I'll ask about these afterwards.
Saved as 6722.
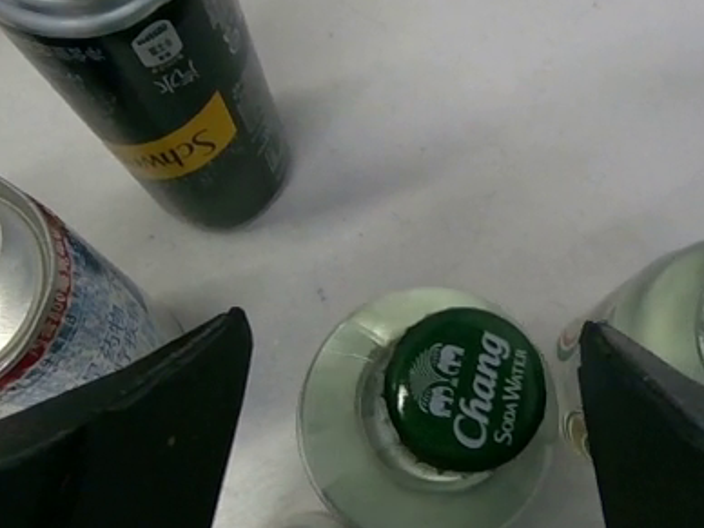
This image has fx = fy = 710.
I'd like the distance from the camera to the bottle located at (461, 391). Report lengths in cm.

11.2

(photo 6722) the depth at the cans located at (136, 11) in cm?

16.2

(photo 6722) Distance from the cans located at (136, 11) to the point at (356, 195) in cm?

15.0

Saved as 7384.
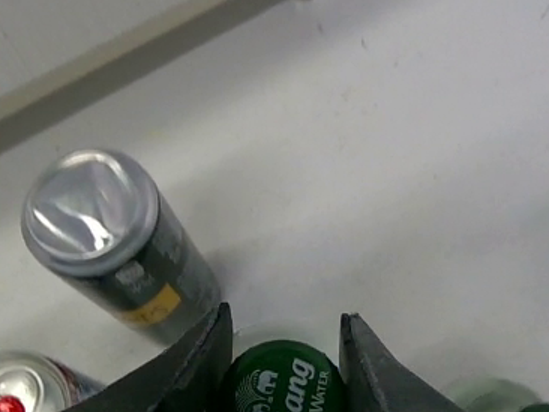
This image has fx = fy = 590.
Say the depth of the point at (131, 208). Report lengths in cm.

23.6

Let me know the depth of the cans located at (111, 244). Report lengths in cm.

23.2

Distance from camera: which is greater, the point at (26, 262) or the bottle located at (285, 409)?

point at (26, 262)

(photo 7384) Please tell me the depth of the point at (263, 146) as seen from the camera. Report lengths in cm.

41.7

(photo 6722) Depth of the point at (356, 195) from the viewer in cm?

30.1

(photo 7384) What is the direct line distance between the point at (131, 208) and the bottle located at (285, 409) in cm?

13.9

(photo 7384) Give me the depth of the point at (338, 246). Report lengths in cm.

38.2

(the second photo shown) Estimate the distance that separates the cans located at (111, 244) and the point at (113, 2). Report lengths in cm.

22.0

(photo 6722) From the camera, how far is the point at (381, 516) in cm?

15.6

